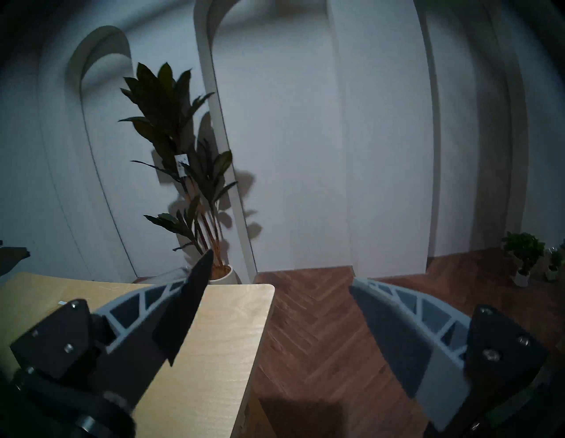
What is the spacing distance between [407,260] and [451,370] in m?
1.609

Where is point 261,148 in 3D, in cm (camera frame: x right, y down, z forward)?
(-12.7, -49.4, 148.5)

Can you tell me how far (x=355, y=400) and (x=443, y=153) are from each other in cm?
153.5

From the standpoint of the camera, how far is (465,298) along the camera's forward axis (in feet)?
3.627

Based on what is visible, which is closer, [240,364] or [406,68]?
[240,364]

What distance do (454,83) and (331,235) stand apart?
53.25 inches

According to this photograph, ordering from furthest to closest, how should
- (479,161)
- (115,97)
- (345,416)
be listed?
(115,97) > (479,161) > (345,416)

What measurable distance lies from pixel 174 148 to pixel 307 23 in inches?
44.58

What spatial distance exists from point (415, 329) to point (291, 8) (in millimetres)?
1742

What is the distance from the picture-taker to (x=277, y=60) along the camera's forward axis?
1.270 m

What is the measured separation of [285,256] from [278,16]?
1.703 metres

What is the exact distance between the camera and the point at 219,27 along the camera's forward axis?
123.0cm

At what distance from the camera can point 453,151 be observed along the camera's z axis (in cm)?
129.9

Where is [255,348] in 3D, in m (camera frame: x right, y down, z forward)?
(-0.032, 0.170, 0.273)

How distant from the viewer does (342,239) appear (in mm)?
1626

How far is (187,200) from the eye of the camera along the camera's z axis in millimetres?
1470

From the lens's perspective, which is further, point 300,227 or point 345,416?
point 300,227

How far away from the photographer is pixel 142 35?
1114mm

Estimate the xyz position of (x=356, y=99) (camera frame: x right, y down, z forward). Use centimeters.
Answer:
(42.4, -66.6, 112.5)

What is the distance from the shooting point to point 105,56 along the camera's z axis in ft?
4.409

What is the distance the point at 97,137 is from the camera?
5.241ft

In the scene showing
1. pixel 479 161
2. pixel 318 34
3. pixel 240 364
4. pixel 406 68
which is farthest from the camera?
pixel 479 161

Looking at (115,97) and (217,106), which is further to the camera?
(115,97)
